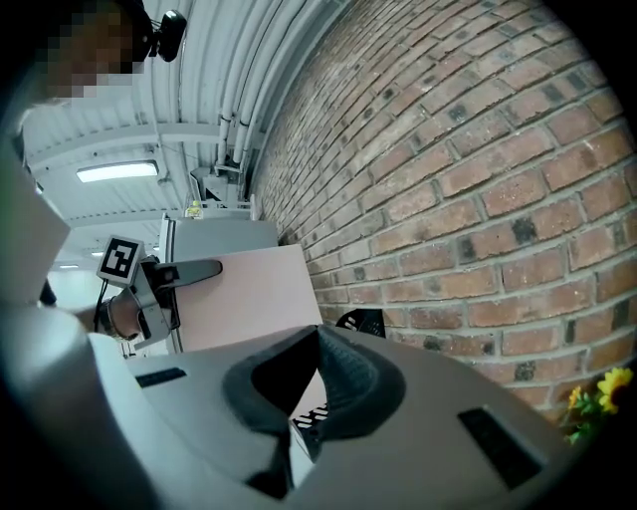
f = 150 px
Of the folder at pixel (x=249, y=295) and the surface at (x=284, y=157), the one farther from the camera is the surface at (x=284, y=157).
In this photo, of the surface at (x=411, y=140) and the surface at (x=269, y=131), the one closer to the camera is the surface at (x=411, y=140).
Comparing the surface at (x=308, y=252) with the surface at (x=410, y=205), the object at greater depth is the surface at (x=308, y=252).
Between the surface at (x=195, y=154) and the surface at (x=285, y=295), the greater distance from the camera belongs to the surface at (x=195, y=154).
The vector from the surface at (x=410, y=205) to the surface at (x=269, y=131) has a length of 152 centimetres.
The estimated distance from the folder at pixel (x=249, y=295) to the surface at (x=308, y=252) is 42 centimetres.
